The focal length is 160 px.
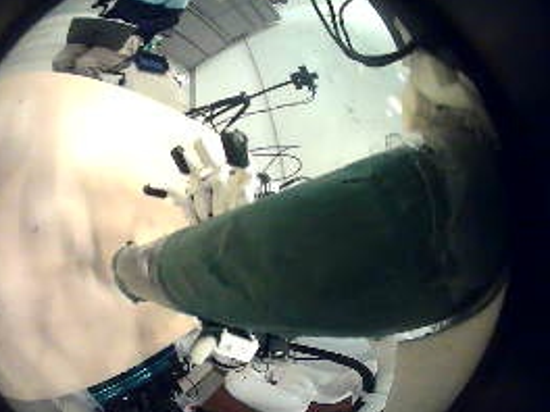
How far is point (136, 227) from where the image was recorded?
266 millimetres

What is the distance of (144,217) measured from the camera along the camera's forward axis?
0.294 meters

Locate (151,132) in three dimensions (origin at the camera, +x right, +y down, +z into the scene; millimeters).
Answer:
(-341, -237, 342)

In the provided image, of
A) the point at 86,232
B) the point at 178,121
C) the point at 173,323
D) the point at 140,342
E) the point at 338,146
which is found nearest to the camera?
the point at 86,232

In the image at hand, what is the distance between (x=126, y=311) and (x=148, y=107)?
0.585 m

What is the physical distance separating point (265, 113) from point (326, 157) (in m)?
0.582

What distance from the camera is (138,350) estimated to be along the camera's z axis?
0.169 m

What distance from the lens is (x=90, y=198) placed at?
6.65 inches

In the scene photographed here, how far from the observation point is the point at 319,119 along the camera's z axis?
1.050m

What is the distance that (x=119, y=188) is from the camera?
239 mm

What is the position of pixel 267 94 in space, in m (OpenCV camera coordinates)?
(-0.005, -0.932, 1.185)

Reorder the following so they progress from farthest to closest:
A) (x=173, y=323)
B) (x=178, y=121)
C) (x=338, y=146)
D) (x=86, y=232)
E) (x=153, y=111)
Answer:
1. (x=338, y=146)
2. (x=178, y=121)
3. (x=153, y=111)
4. (x=173, y=323)
5. (x=86, y=232)

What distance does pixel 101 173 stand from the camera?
19.7 centimetres

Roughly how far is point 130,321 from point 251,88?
5.712 feet

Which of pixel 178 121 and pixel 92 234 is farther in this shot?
pixel 178 121

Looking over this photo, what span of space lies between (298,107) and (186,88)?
144.5 centimetres

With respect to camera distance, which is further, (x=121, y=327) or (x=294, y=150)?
(x=294, y=150)

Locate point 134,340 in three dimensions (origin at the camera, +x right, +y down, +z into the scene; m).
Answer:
(-0.301, 0.313, 0.173)

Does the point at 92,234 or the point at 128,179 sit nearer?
the point at 92,234

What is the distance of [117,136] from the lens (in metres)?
0.240

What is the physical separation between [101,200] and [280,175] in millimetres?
1007

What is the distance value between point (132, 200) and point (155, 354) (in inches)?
18.61

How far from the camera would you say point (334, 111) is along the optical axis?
3.347ft
